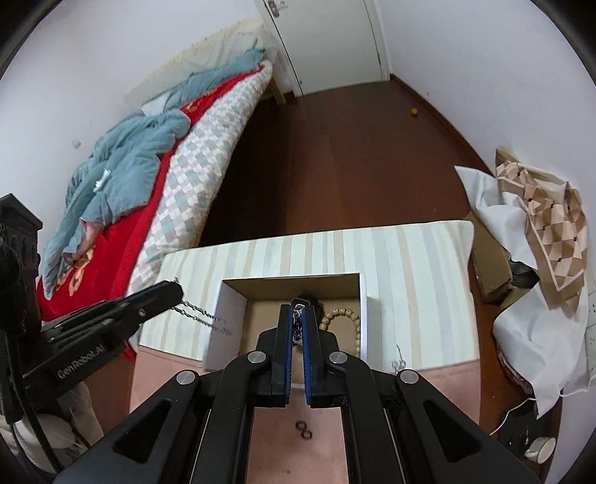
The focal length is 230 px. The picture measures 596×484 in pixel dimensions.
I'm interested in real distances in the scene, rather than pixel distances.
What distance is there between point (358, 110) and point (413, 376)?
1.734 metres

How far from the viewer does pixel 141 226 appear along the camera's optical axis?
0.483 metres

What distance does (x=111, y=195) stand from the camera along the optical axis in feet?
1.754

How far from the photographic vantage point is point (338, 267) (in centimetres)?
32.2

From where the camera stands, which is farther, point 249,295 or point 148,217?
point 148,217

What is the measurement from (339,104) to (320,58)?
0.565 m

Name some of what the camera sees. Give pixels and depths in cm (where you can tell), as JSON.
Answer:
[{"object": "wooden bead bracelet", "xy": [345, 320]}, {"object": "silver chain", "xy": [297, 321]}, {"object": "small earring", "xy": [399, 363], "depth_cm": 23.0}, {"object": "pink tabletop", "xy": [261, 424], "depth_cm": 23.4}]

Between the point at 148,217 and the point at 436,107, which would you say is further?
the point at 436,107

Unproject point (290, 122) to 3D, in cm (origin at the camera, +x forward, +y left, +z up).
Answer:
(152.7, 4.2, 97.8)

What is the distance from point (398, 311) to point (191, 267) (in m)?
0.368

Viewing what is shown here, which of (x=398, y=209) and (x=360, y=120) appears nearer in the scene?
(x=398, y=209)

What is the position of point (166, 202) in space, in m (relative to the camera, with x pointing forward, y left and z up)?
(0.536, 0.348, 0.136)

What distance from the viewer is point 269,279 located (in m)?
0.265

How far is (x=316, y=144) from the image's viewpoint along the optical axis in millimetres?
1263

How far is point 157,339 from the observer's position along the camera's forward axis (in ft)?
1.154

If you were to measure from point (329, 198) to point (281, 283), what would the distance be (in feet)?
2.632

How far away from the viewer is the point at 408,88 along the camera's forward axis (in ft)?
4.312

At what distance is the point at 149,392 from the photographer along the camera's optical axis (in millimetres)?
297
